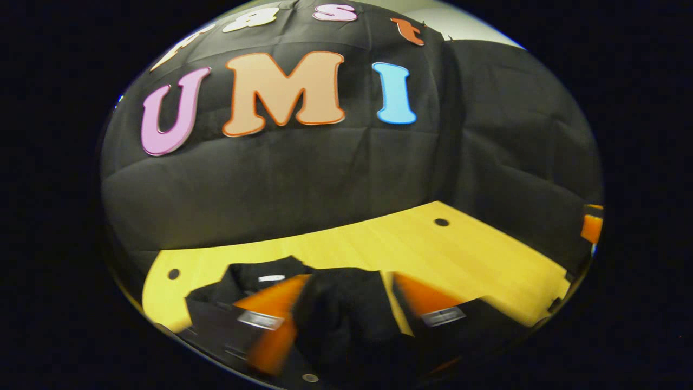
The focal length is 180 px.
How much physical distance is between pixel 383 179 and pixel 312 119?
29.5 cm

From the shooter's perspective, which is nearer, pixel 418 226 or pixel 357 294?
pixel 357 294

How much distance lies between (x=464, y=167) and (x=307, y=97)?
562 millimetres

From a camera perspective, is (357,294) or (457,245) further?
(457,245)

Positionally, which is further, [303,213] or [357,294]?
[303,213]

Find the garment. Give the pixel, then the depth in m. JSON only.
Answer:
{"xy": [254, 279], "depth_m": 0.275}

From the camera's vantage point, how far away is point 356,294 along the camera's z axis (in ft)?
0.884

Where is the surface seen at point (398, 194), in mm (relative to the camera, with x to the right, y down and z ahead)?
(177, -10, 565)

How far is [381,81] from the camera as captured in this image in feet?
1.306

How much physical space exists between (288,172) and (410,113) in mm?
417

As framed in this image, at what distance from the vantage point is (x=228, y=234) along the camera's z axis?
0.415 m

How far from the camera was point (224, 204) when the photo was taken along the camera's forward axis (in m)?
0.388

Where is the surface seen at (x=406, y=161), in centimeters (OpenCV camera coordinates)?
(19.3, -12.9, 51.3)

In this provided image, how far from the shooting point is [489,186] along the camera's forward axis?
0.503 metres

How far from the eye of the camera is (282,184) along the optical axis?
0.438 meters

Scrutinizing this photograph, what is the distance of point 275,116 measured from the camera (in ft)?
1.180

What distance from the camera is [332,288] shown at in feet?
0.928

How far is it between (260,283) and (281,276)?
0.157 ft
